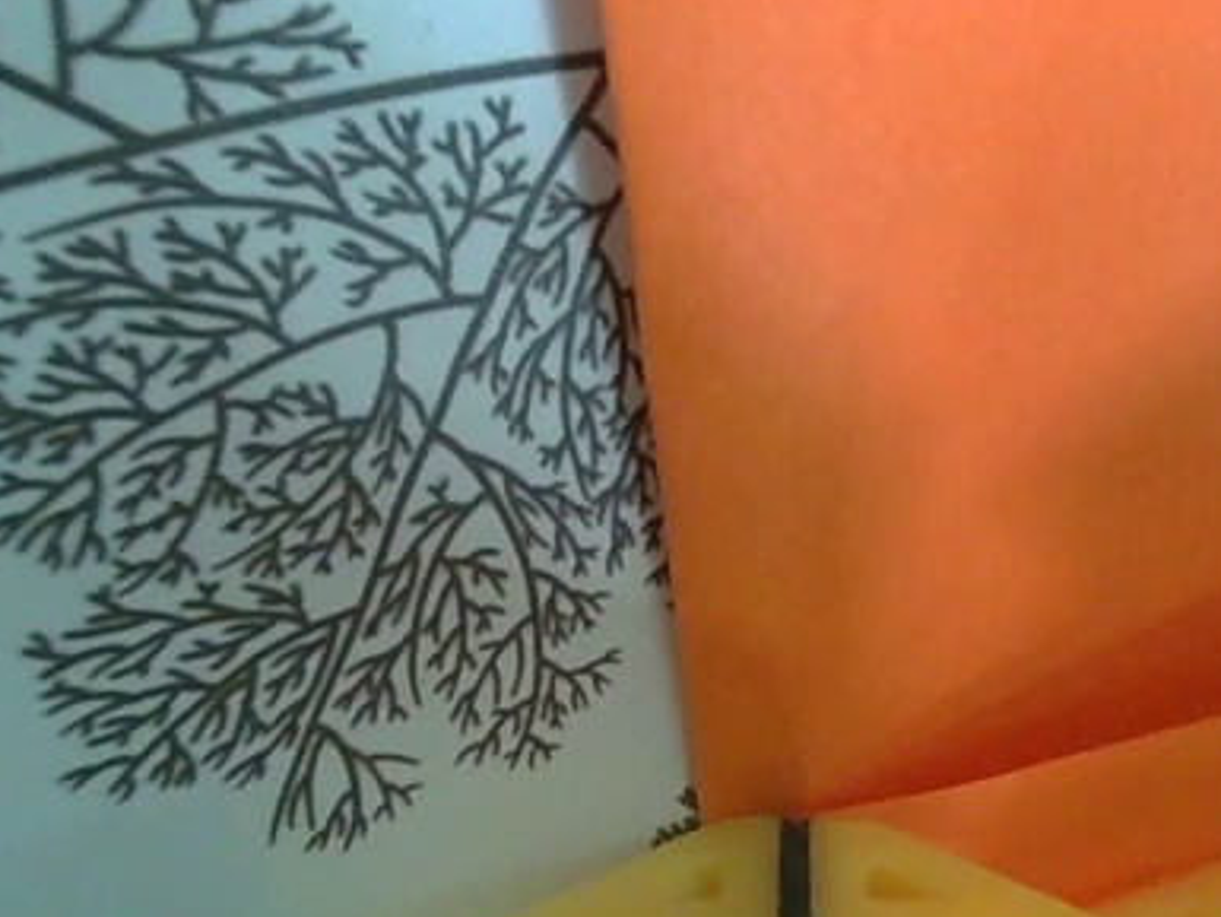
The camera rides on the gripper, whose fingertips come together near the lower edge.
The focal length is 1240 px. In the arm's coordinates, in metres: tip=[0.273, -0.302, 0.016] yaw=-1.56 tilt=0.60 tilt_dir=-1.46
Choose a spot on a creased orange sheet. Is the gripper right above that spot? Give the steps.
Creased orange sheet: pixel (1070, 11)
Spot straight below the gripper: (777, 863)
Error right in the image ≈ 0.024 m
Error up in the image ≈ 0.062 m
Image right, in the arm's axes = (cos(yaw), sin(yaw)) = (cos(-1.56), sin(-1.56)) = (0.011, -1.000)
Image up, in the arm's axes = (-sin(yaw), cos(yaw)) = (1.000, 0.011)
Move = error right × image right + error up × image up = 0.024 × (0.011, -1.000) + 0.062 × (1.000, 0.011) = (0.062, -0.023) m
Target = tip + move = (0.273, -0.302) + (0.062, -0.023) = (0.335, -0.325) m
Length of the move = √(0.062² + (-0.023)²) = 0.066 m
Lined up (within 0.02 m)? 0.066 ≥ 0.02, so no
